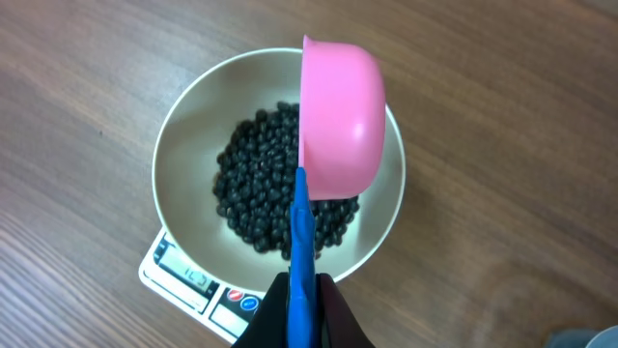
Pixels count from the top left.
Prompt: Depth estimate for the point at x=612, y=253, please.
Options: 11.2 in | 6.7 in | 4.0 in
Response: 11.2 in

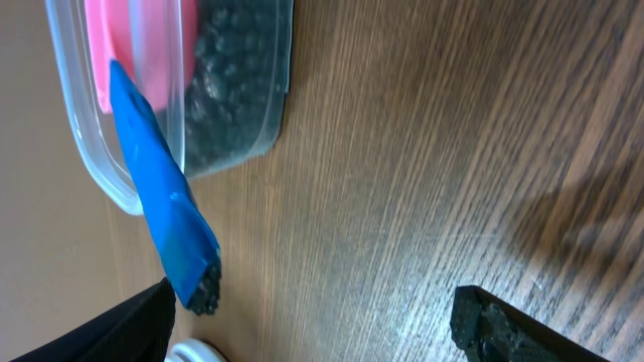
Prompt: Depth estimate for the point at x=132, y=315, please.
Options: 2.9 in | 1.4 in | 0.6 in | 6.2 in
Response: 2.9 in

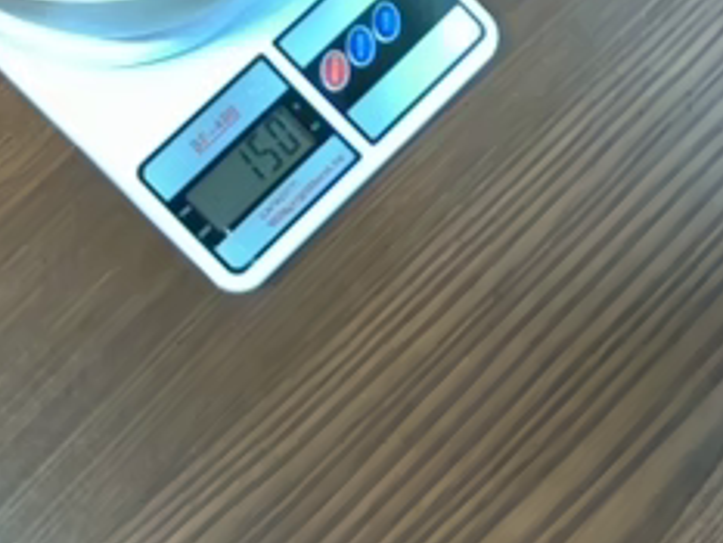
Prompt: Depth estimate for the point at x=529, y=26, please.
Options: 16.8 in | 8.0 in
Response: 16.8 in

